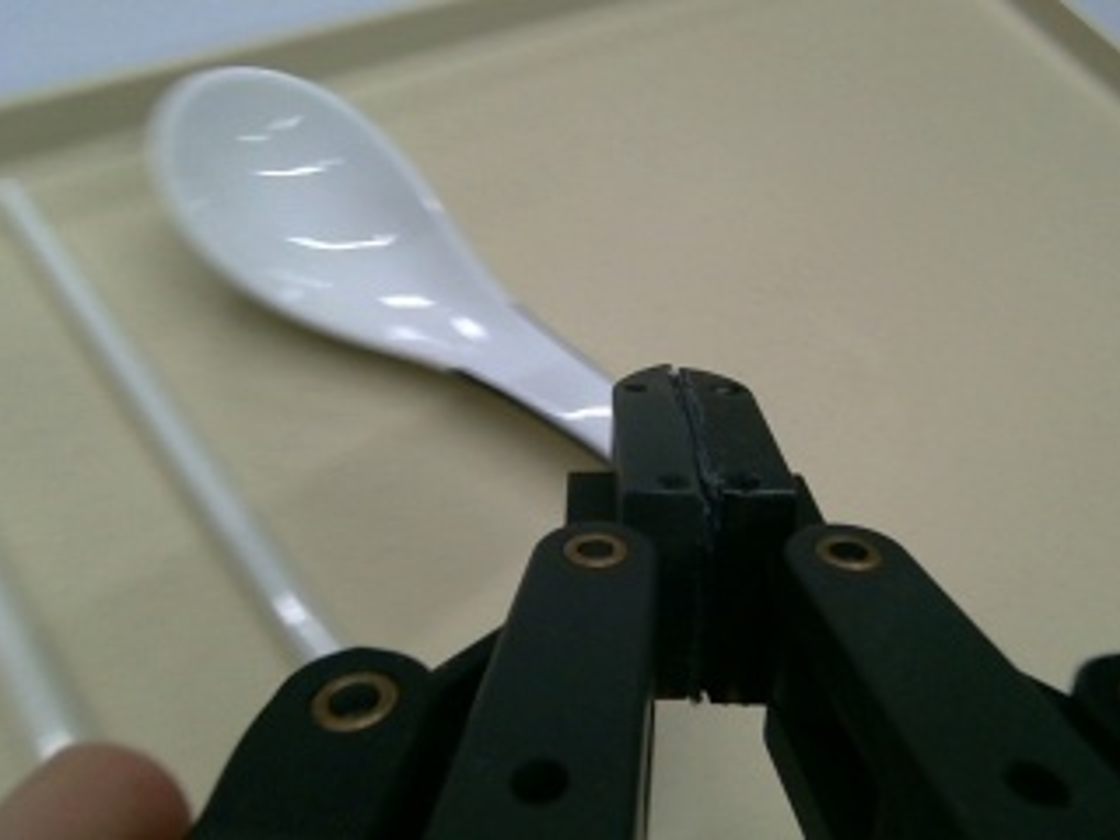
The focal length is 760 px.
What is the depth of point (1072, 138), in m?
0.25
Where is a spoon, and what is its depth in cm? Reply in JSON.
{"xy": [302, 204], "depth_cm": 14.5}
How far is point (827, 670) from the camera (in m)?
0.06
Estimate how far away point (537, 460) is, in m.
0.14
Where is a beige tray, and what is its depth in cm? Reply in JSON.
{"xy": [873, 204], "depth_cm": 20.6}
